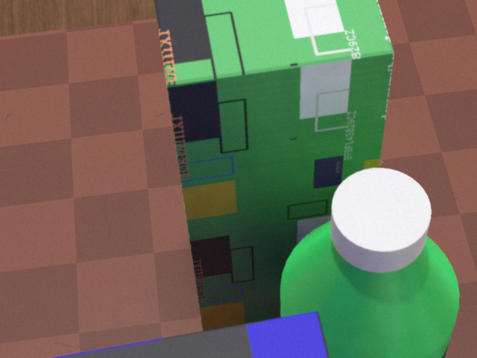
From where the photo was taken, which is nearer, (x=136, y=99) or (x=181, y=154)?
(x=181, y=154)

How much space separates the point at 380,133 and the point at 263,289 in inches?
4.32

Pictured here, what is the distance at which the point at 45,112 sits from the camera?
55.9 centimetres

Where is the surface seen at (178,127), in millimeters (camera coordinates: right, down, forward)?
(-20, -17, 337)

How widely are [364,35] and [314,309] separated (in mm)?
91

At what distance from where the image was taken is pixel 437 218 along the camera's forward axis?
0.512 m

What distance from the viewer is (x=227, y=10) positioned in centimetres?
33.5

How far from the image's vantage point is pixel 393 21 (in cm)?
58.7

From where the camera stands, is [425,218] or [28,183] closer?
[425,218]

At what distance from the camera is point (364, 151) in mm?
365

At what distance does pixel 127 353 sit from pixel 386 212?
0.089 meters

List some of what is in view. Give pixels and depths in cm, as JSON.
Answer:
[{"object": "box", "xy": [267, 132], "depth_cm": 34.7}]

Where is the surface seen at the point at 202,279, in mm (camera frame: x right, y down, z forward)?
(-15, 41, 423)

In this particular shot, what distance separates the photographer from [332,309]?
33.3 cm

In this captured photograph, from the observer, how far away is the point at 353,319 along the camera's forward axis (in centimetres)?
33.0

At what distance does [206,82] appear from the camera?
1.051 feet

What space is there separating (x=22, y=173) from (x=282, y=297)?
227mm

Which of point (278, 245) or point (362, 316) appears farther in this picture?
point (278, 245)
